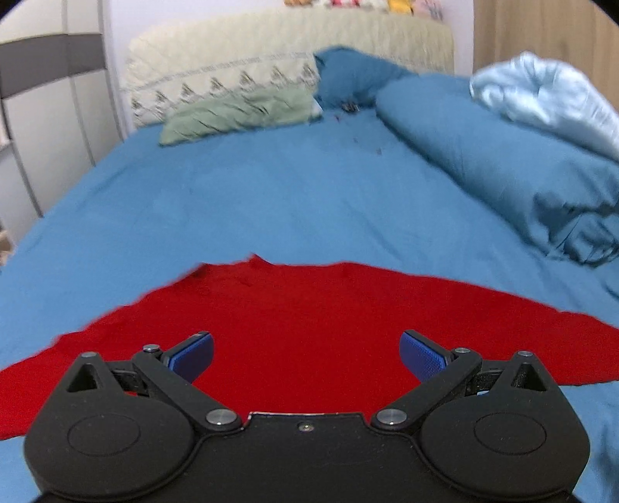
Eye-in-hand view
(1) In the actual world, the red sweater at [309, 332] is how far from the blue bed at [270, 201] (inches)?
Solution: My estimate is 13.1 in.
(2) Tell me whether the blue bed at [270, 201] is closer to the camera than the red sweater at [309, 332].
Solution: No
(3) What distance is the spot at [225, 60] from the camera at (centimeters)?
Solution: About 109.8 cm from the camera.
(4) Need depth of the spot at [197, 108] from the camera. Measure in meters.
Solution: Depth: 0.993 m.
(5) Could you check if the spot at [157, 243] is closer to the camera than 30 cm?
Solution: No
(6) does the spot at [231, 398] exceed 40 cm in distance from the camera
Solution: No
